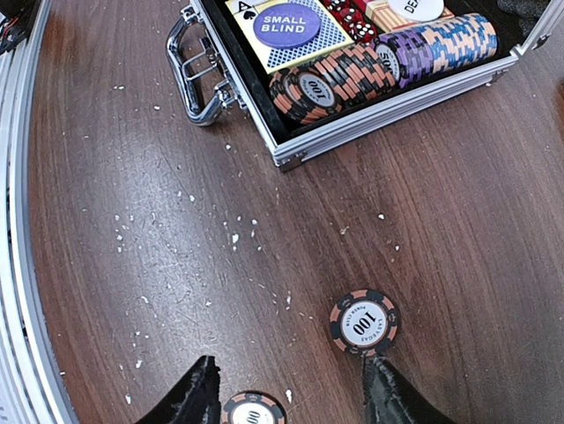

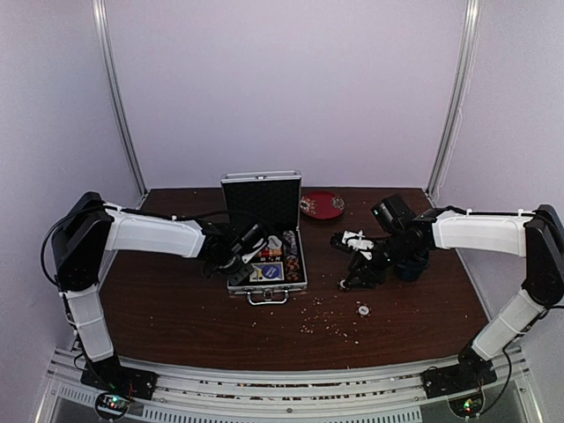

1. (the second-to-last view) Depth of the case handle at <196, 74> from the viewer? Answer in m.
0.209
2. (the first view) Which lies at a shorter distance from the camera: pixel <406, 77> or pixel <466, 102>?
pixel <406, 77>
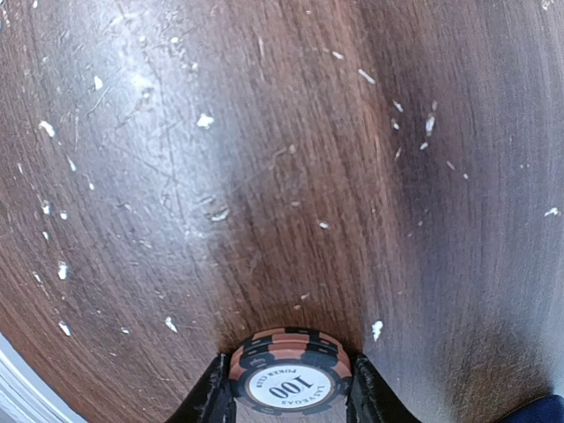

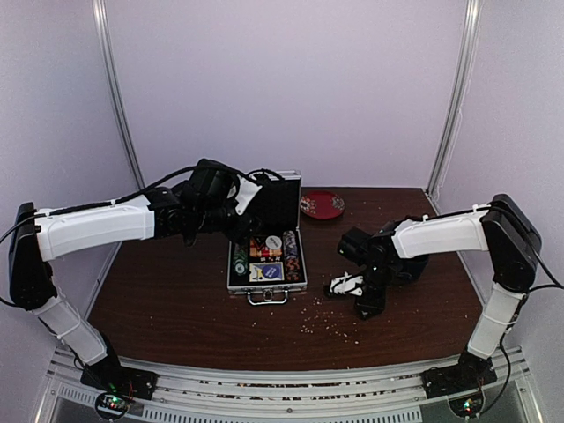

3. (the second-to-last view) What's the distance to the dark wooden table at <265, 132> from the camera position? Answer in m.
0.062
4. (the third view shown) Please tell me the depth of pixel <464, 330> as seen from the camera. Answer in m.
0.087
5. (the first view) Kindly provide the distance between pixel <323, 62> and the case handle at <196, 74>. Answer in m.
0.107
